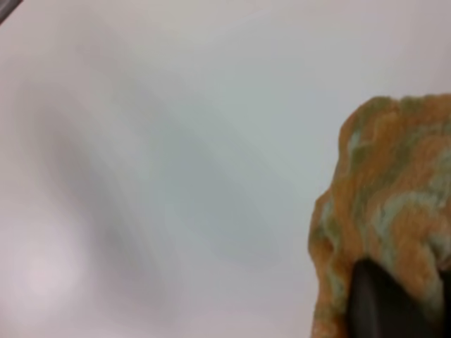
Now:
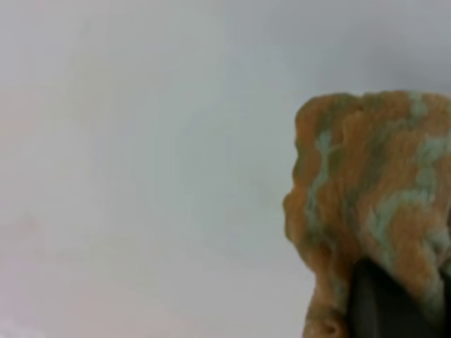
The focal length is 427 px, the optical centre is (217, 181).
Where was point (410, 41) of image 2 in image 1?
out of view
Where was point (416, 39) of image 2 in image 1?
out of view
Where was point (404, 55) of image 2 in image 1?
out of view
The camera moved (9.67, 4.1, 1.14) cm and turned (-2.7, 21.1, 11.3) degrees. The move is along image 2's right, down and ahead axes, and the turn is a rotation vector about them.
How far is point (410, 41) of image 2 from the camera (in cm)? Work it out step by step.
Match in image 1: out of view, so can't triangulate
Estimated depth: about 17.9 cm
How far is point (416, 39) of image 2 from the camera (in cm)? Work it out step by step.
Match in image 1: out of view, so can't triangulate
Estimated depth: about 17.8 cm
